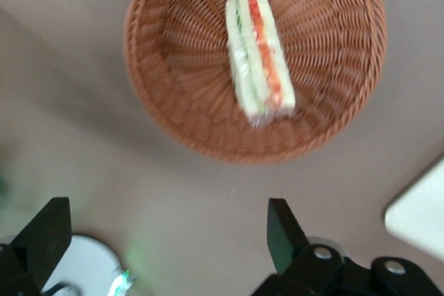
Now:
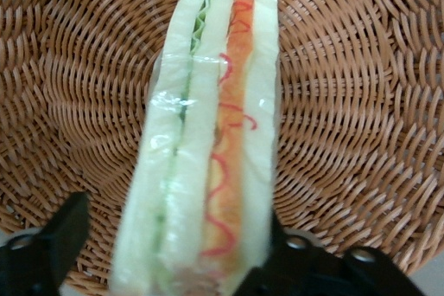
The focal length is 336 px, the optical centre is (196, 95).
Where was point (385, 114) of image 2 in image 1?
[338, 29]
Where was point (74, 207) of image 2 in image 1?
on the gripper
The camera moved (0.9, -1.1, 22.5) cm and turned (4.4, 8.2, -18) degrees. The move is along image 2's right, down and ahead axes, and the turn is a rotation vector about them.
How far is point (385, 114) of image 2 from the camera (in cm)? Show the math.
Same point in image 1: (338, 29)
Lens distortion: small
Corrected for the turn = (338, 29) rotated by (-4.4, -8.2, 18) degrees = (293, 95)
Shift in x = 293 - 385 = -92 px
Pixels from centre = 293 - 196 = 97 px
Depth = (focal length * move right - pixels from centre * move ahead) / shift = (336 * 0.9 - 97 * 22.5) / (-92) = (302.4 - 2182.5) / (-92) = -1880.1 / (-92) = 20.4 cm
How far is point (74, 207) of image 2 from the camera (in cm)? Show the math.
Same point in image 1: it moves with the camera, so can't triangulate
Depth by eye: about 13.7 cm
